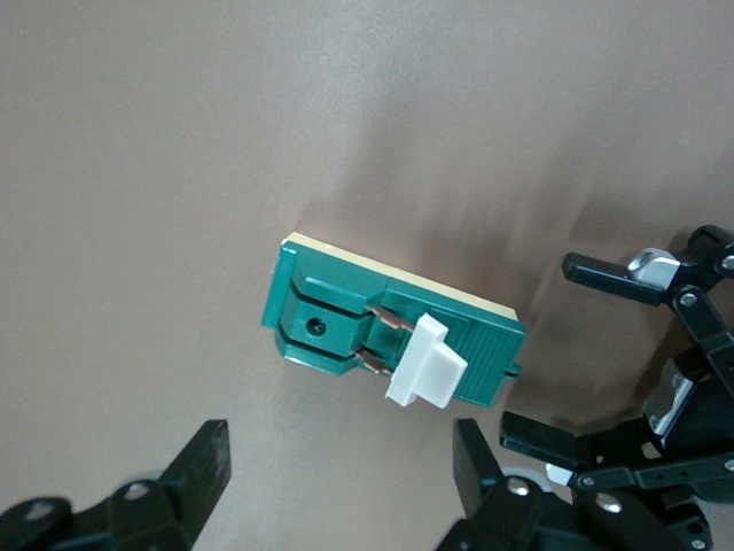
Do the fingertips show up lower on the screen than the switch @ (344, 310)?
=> Yes
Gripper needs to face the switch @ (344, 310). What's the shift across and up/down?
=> Right by 0.0 inches, up by 1.7 inches
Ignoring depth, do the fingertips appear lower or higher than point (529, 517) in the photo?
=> Higher
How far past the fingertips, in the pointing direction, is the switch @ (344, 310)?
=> Around 1.0 inches
